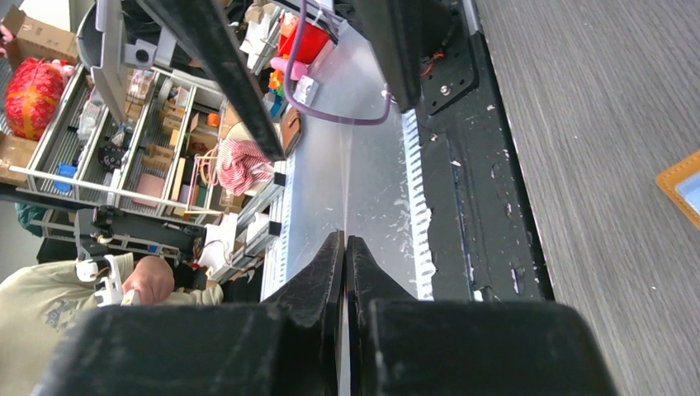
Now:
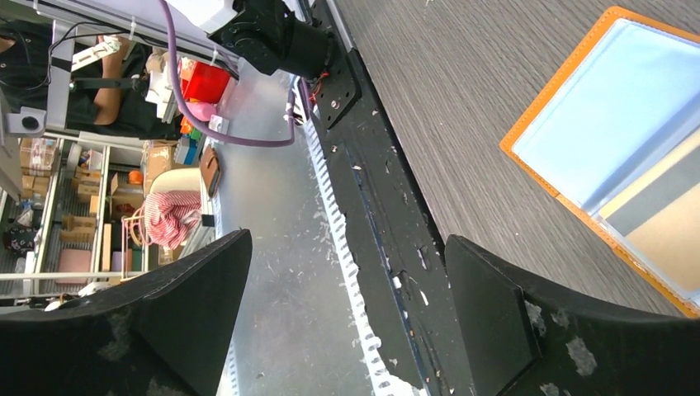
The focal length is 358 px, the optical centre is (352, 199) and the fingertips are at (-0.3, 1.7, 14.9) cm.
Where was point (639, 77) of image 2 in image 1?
out of view
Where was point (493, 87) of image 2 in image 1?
[662, 107]
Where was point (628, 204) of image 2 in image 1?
out of view
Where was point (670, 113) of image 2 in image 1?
out of view
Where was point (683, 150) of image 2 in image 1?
out of view
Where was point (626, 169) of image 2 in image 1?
out of view
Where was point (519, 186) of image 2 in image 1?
[672, 234]
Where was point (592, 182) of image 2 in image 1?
out of view
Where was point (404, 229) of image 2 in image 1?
[499, 243]
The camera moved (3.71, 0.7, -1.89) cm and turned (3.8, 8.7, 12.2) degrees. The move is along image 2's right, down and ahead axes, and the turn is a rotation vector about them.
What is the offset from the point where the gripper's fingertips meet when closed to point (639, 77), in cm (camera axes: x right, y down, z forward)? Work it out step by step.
Match in image 1: out of view, so can't triangulate
Depth ~ 19.2 cm
Right of the camera ~ 15.6 cm
Down from the camera ~ -6.6 cm
Offset = (right, down, depth) - fingertips = (15.6, -6.6, 19.2) - (-0.3, 1.7, 14.9) = (15.9, -8.3, 4.3) cm
Between the fingers? no
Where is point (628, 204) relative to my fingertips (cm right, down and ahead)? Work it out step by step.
Match in image 1: out of view, so can't triangulate
Depth ~ 18.9 cm
Right of the camera ~ 14.8 cm
Down from the camera ~ 0.3 cm
Offset = (right, down, depth) - fingertips = (14.8, 0.3, 18.9) - (-0.3, 1.7, 14.9) = (15.1, -1.4, 4.0) cm
Between the fingers? no
